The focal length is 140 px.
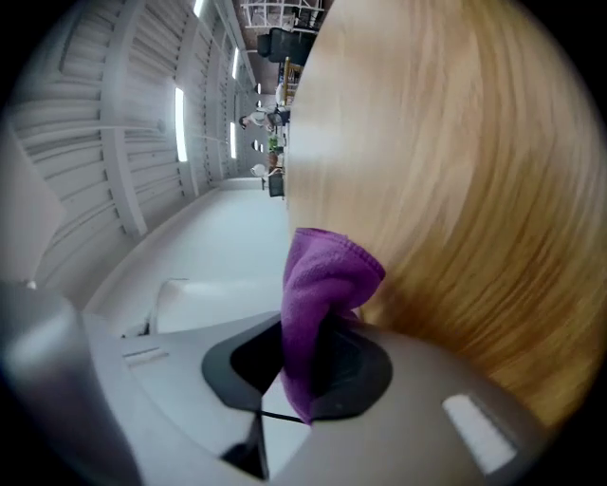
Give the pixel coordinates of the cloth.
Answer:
(318, 286)

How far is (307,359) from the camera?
7.6cm

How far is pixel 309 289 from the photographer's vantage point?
7.7cm
